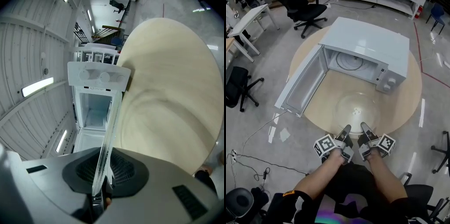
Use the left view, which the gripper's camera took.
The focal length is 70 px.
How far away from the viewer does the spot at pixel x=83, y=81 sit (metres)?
Maybe 0.239 m.
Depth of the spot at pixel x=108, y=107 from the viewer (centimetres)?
Its depth is about 58.5 cm.
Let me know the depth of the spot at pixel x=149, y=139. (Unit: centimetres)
Close to 13.3 cm.
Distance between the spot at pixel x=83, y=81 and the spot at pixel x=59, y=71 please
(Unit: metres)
They're about 3.355 m apart.
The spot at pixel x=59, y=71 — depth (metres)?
Maybe 2.169 m.
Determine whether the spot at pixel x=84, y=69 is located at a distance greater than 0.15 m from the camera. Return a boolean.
true
